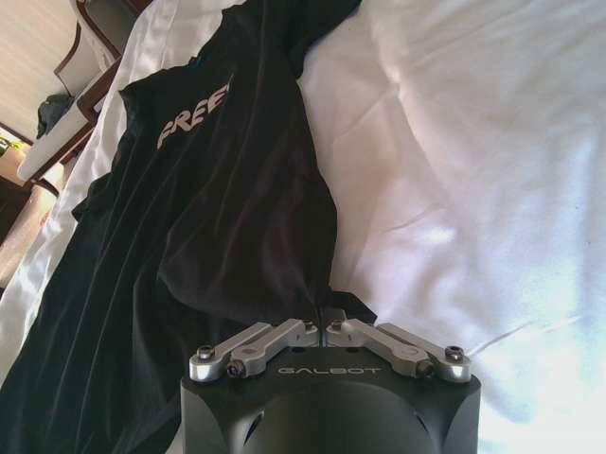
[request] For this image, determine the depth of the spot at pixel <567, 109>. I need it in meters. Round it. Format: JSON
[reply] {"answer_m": 0.22}
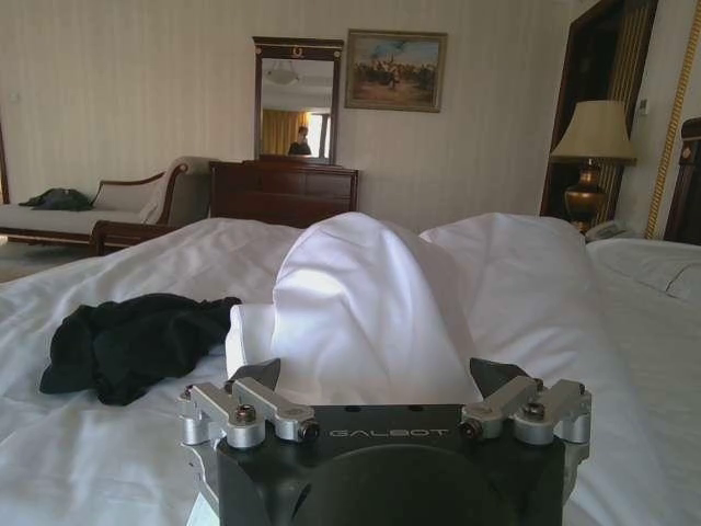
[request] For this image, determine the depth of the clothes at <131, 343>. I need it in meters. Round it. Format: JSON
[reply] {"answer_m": 0.54}
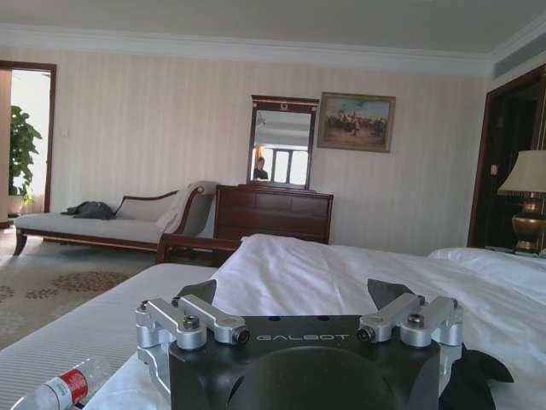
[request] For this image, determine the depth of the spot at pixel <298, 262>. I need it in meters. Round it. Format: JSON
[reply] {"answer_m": 1.27}
